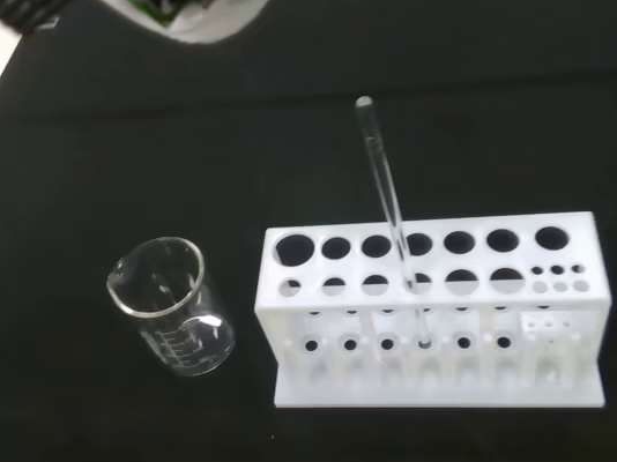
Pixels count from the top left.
Let me know the depth of the point at (523, 71).
=> Around 71.2 cm.
Give a pixel on the rod, and its distance along the optical axis in cm.
=> (385, 201), 40.9 cm
Looking at this photo, what's the depth of the point at (82, 262)?
=> It's roughly 65.2 cm from the lens.
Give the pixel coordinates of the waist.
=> I'd need a view that shows the waist, and this one doesn't.
